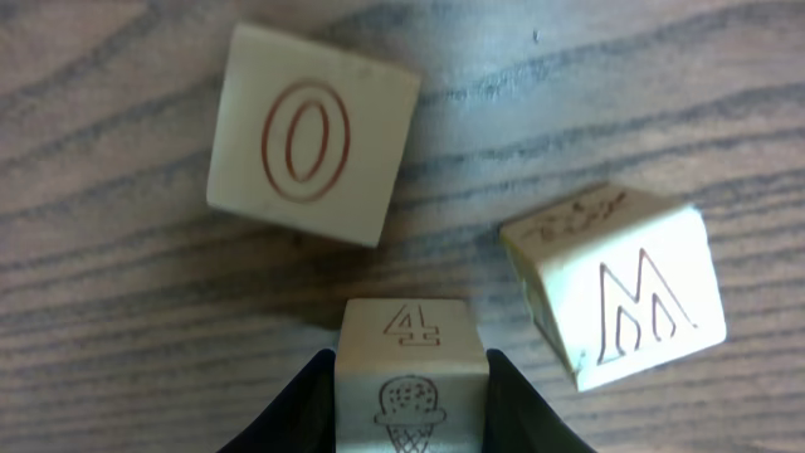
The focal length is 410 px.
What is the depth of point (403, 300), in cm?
10.6
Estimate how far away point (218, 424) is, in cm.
11.6
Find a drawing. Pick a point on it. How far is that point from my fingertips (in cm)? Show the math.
Where the fingertips would meet: pixel (400, 372), depth ~ 9.5 cm
Drawing: pixel (409, 415), depth ~ 8.1 cm
Ahead = object depth - fingertip depth = 8.1 - 9.5 = -1.4 cm
Right of the fingertips ~ 0.2 cm
Down from the fingertips ~ 0.4 cm
Total distance = sqrt(ahead**2 + right**2 + down**2) = sqrt((-1.4)**2 + 0.2**2 + 0.4**2) = 1.5 cm
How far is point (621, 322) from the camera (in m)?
0.076
